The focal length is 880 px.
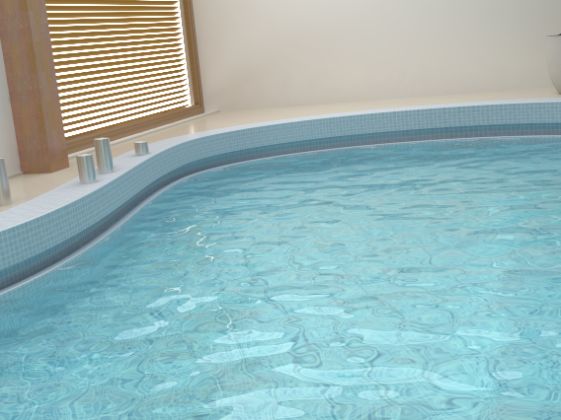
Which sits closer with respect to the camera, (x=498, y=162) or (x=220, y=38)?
(x=498, y=162)

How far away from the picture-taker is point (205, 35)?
470 inches

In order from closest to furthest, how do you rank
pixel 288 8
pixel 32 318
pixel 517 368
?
pixel 517 368, pixel 32 318, pixel 288 8

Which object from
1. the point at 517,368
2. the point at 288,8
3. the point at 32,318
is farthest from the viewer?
the point at 288,8

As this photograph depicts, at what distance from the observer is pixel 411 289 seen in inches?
160

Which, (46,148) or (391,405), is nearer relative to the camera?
(391,405)

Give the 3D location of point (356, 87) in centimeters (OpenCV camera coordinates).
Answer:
(99, -161, 1153)

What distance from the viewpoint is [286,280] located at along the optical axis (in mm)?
4400

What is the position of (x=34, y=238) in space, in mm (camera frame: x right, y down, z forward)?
(-1388, 159, 4899)

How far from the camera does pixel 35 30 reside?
7.22 meters

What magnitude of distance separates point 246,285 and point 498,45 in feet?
24.8

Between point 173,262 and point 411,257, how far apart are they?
1.35 metres

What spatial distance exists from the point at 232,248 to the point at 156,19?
6.89 metres

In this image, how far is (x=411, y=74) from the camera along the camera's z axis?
37.1 ft

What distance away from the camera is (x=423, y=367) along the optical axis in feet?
10.3

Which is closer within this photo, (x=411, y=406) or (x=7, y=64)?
(x=411, y=406)

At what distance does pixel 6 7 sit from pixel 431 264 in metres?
4.50

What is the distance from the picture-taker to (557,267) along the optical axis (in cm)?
419

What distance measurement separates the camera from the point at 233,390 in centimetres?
307

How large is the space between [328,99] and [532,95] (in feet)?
8.99

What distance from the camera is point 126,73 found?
10473mm

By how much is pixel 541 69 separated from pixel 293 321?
318 inches

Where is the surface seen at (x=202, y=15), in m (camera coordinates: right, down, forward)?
(-1.05, -2.64, 11.90)
